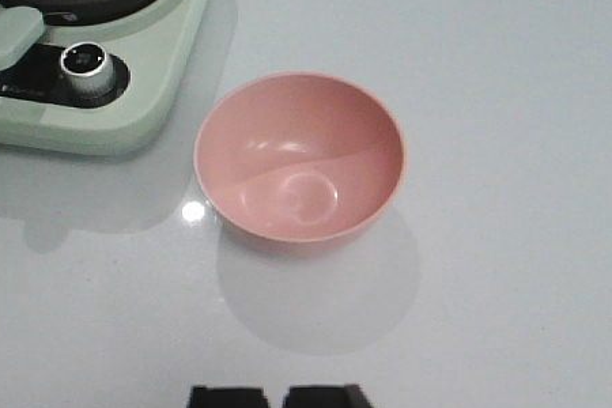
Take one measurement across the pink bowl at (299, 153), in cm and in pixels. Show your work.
Real size ≈ 13.2 cm
Edge pixels: (195, 157), (404, 157)
Apparent size = 404 - 195 = 209 px
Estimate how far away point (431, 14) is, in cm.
55.8
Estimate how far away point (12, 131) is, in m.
0.446
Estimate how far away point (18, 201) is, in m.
0.476
